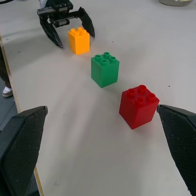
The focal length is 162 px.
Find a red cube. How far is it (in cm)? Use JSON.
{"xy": [138, 105], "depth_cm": 17.1}
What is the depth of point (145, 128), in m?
0.19
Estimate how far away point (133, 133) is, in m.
0.19
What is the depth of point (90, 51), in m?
0.32
